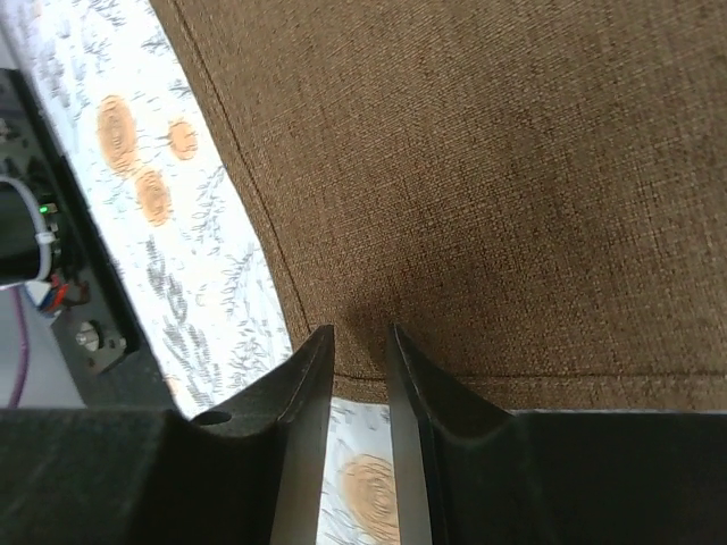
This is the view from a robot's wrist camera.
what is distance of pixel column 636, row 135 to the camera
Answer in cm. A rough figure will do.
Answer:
Estimated at 10 cm.
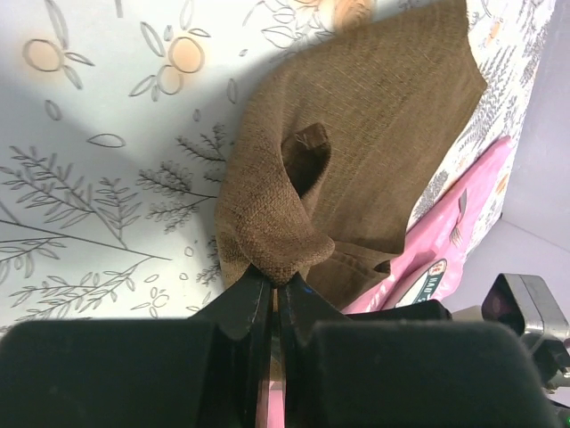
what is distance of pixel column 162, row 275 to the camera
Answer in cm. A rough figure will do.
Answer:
Estimated at 16 cm.
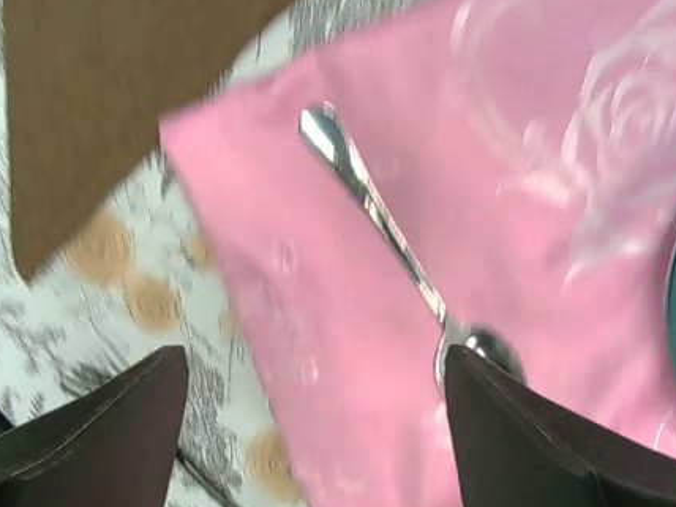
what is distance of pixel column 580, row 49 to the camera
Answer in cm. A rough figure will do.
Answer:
Estimated at 25 cm.
